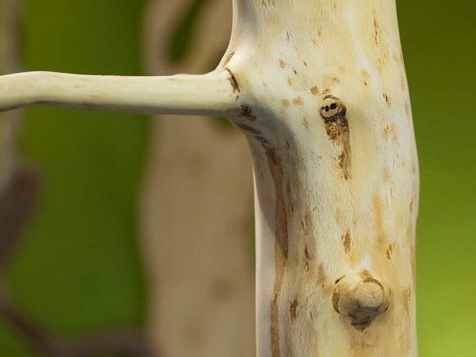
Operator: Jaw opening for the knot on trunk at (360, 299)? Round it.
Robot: Looks like 1 in.
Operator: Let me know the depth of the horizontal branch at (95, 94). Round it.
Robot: 20 in, roughly.
